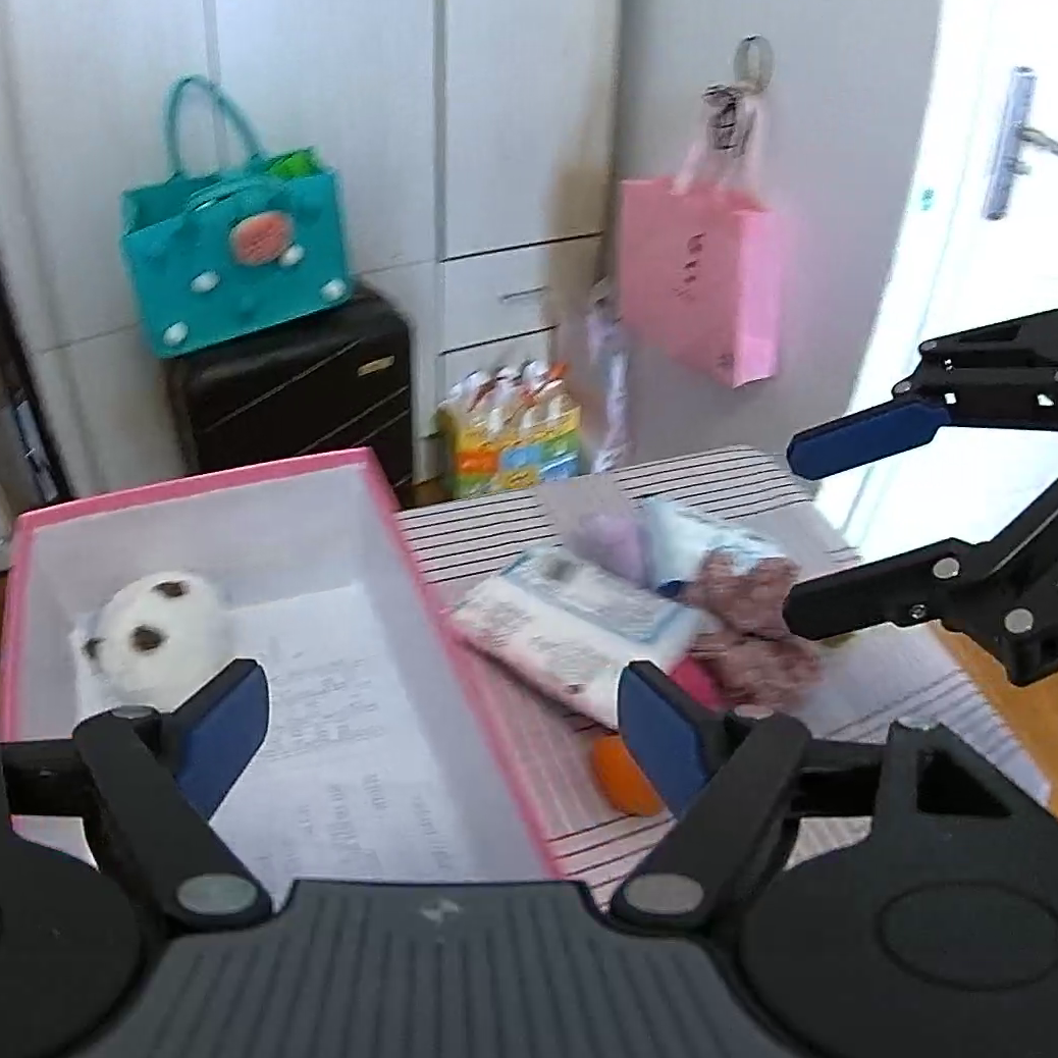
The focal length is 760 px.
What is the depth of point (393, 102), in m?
1.06
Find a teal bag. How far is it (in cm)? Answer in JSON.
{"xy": [235, 252], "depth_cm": 90.8}
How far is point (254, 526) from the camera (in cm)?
43.4
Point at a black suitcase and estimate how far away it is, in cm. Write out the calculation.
Location: (326, 381)
Opposite edges: (168, 397), (412, 397)
Size in pixels = 412 - 168 = 244 px
Actual size ≈ 36.0 cm
Depth = focal length * actual size / size in pixels = 760 * 36.0 / 244 = 112.1 cm
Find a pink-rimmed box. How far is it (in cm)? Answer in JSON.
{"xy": [382, 772], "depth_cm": 38.8}
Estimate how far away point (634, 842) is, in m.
0.36
